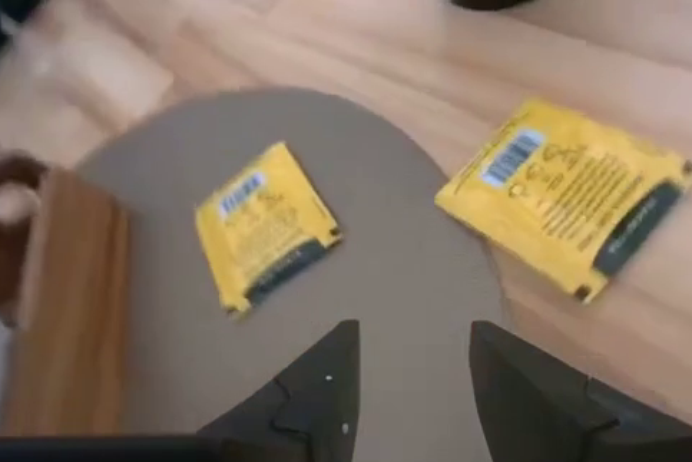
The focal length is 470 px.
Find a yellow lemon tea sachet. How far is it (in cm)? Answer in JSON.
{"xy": [566, 191], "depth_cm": 17.6}
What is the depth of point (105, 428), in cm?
21.3
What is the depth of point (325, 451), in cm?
6.4
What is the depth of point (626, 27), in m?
0.20
